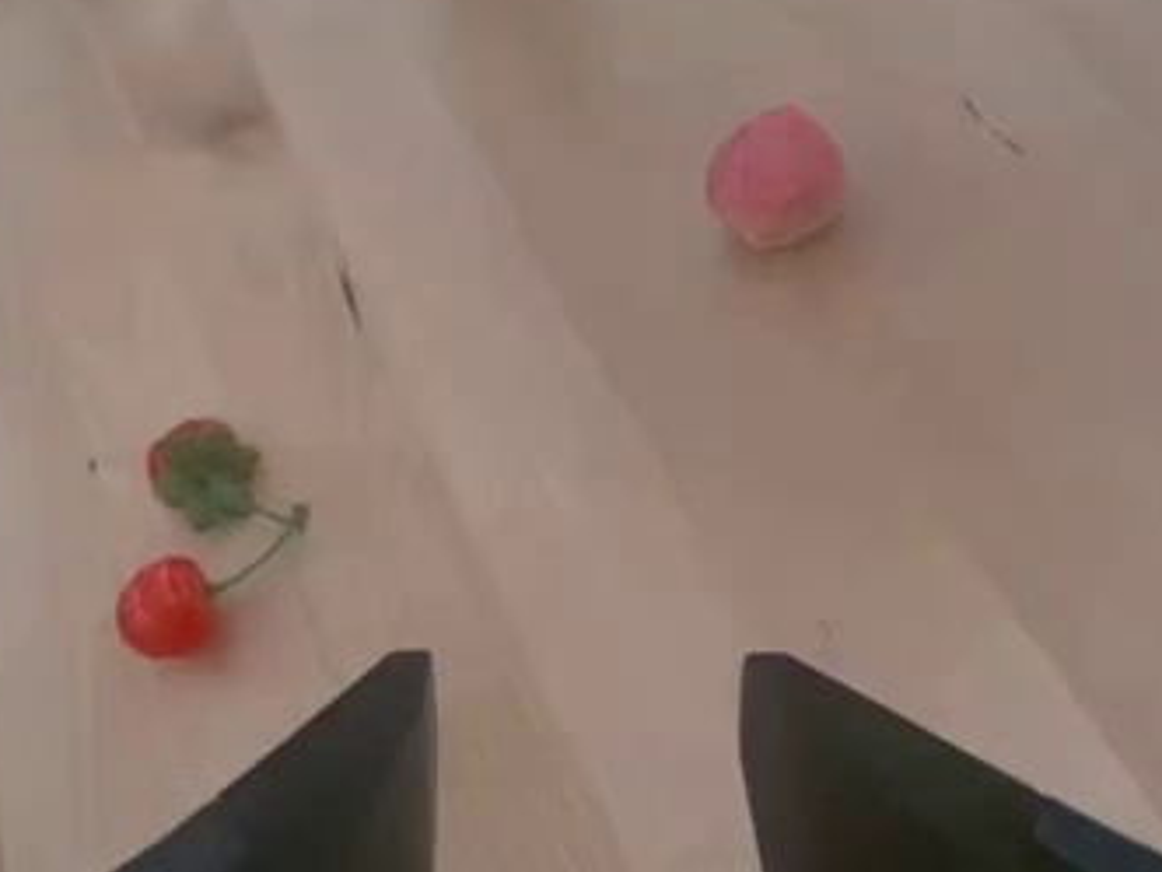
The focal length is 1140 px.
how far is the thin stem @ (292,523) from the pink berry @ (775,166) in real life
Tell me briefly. Around 14.9 centimetres, point to point.
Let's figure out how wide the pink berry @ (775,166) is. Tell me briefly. About 3.0 centimetres across.
